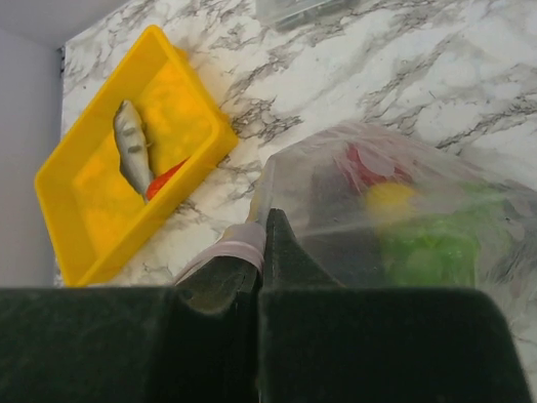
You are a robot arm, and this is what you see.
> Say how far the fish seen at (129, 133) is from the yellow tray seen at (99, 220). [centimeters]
About 17.7 centimeters, straight-line.
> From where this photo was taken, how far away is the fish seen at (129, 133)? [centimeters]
It's 63.1 centimeters away.
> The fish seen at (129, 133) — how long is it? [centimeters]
Maybe 15.7 centimeters.
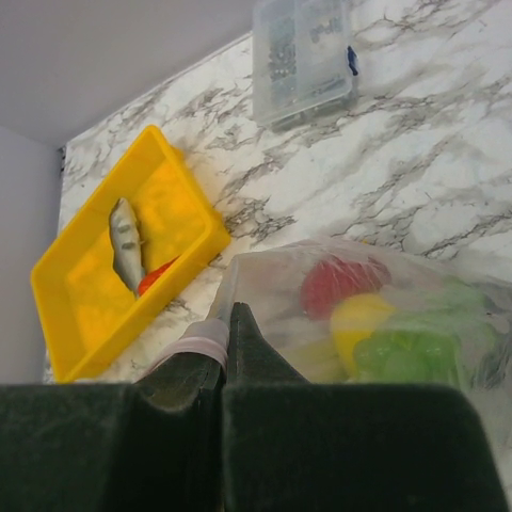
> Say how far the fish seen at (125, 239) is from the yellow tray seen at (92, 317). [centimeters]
About 16.7 centimeters, straight-line.
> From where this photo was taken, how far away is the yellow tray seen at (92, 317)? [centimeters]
It's 72.7 centimeters away.
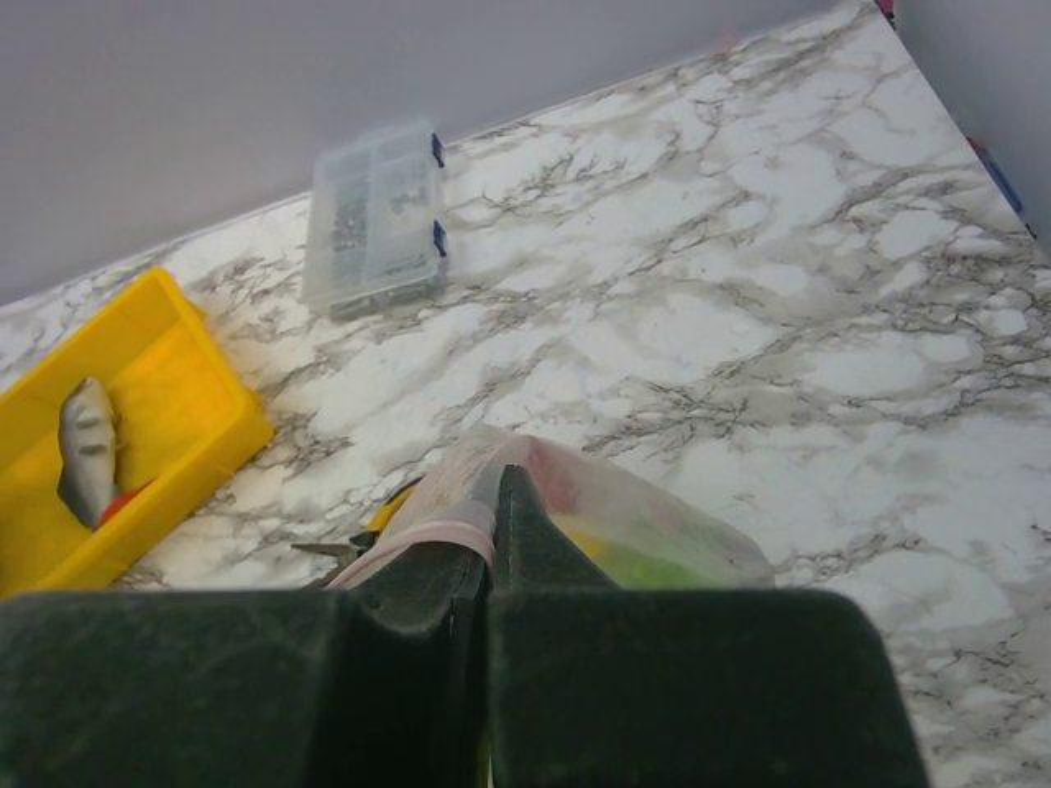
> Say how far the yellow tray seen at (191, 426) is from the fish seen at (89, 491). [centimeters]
About 10.5 centimeters, straight-line.
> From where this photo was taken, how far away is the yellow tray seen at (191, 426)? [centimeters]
It's 62.7 centimeters away.
